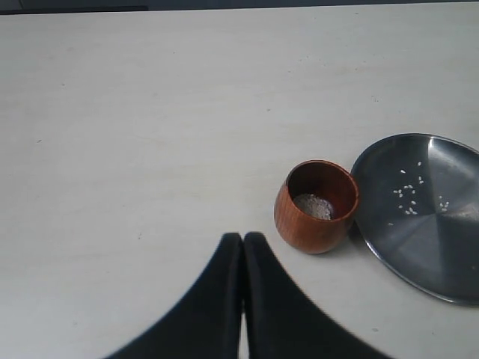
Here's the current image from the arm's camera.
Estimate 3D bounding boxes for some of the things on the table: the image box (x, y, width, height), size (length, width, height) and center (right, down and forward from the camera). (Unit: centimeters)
brown cup: [274, 160, 85, 94], [7.4, 7.0, 8.0], [7.2, 3.2, 37.2] cm

